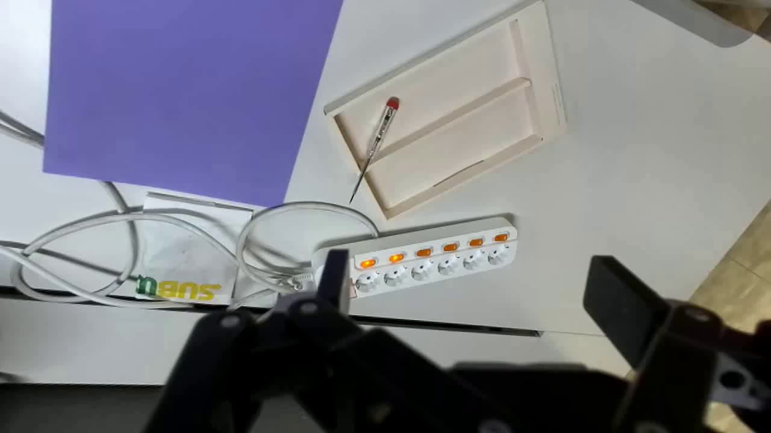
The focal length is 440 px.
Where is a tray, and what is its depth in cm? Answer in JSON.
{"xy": [550, 66], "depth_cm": 55.8}
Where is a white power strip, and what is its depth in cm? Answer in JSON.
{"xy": [434, 256], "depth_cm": 66.3}
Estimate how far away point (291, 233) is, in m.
0.613
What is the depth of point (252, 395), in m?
0.112
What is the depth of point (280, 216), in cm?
59.4
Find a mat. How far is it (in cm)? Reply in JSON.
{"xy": [186, 89], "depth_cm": 48.1}
